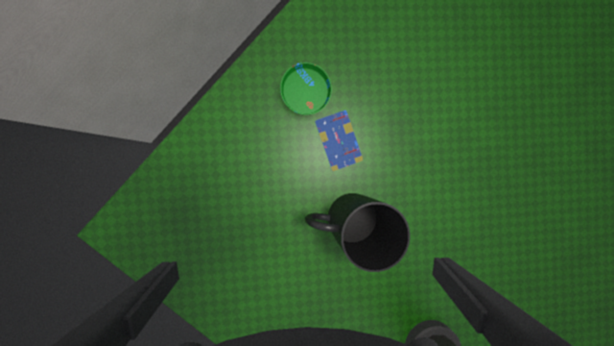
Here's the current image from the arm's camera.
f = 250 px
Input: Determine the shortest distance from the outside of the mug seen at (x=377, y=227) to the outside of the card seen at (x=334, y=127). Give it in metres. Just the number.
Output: 0.042
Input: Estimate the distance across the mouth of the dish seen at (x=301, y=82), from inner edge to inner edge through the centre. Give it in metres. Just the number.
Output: 0.076
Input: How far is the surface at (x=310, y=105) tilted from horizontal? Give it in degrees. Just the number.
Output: 0
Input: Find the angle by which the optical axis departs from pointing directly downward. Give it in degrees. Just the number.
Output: 5
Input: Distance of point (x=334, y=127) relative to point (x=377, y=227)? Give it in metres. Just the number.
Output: 0.173
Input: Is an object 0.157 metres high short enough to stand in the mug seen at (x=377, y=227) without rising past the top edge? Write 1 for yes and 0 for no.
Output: 0
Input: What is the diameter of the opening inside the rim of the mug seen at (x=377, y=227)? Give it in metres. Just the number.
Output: 0.080
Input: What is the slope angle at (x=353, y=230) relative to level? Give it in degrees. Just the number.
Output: 0
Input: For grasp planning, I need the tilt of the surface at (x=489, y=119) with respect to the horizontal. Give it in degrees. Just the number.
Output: 0
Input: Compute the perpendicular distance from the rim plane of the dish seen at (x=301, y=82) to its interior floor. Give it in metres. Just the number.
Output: 0.013
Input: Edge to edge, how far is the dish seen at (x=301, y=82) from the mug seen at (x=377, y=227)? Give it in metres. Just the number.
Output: 0.135
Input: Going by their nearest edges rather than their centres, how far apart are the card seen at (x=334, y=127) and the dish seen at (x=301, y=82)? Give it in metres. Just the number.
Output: 0.012
